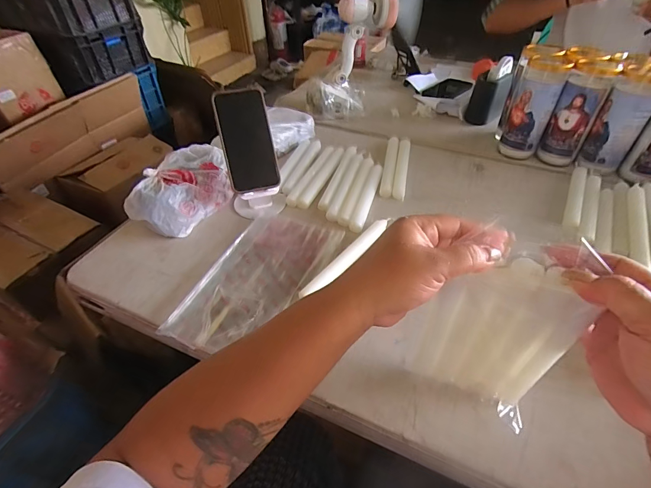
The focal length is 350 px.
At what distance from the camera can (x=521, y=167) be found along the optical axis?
712mm

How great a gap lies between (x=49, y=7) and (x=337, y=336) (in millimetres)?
2090

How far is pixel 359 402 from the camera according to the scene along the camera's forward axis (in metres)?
0.394

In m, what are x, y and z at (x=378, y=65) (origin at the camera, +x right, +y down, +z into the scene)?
(0.181, -0.611, 1.197)

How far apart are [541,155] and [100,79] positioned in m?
1.895

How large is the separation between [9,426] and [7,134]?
50.19 inches

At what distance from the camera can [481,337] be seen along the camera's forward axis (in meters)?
0.316

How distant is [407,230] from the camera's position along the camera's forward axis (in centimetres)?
25.3

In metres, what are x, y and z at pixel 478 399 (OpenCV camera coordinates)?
(0.166, 0.169, 0.381)

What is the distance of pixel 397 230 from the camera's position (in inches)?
10.09

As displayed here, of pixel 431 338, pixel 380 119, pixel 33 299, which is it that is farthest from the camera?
pixel 33 299

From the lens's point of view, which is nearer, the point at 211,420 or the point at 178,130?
the point at 211,420

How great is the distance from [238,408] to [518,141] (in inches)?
28.81

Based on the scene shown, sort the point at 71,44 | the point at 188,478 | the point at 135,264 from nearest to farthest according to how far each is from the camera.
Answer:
1. the point at 188,478
2. the point at 135,264
3. the point at 71,44

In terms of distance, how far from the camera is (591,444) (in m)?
0.340

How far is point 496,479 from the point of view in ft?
1.141

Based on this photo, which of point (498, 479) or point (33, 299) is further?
point (33, 299)

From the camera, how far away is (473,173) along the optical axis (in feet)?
2.318

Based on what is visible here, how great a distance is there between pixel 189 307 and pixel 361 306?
0.329 metres

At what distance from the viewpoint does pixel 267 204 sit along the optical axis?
0.649m

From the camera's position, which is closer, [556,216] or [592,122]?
[556,216]

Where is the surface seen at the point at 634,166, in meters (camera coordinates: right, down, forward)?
(0.578, -0.146, 0.657)

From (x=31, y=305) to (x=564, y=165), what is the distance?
57.49 inches
